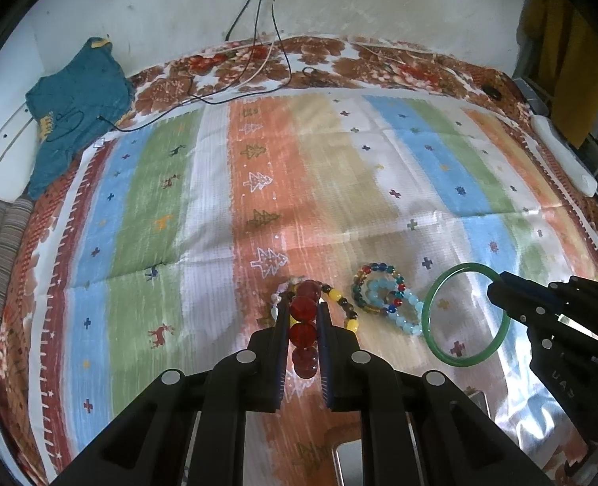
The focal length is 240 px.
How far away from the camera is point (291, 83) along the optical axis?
0.53 meters

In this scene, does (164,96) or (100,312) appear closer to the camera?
(100,312)

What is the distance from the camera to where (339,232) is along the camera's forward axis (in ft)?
0.97

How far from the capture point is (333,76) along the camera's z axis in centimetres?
55.2

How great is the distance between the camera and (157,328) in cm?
22.8

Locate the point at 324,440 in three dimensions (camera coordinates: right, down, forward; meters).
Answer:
(0.024, 0.187, 0.174)

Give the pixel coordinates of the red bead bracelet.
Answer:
(305, 328)

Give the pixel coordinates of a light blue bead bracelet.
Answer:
(411, 316)

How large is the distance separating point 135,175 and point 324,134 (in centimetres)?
34.9

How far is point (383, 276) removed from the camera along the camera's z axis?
0.27 metres

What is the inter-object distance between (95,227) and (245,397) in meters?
0.41

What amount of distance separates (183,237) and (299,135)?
10.11 inches

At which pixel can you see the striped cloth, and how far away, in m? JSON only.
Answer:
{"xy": [203, 213], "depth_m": 0.311}

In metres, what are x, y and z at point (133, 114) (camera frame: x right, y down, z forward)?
(-0.456, -0.358, 0.489)

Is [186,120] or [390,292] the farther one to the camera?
[186,120]

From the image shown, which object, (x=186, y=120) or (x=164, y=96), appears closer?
(x=186, y=120)

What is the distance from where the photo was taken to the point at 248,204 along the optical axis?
0.32 meters

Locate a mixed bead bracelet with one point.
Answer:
[340,304]

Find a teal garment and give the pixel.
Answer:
[76, 106]

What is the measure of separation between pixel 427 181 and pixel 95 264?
0.53 meters

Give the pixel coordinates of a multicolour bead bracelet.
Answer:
(371,276)

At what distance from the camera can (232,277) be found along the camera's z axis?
0.26 m

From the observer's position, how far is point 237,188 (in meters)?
0.34
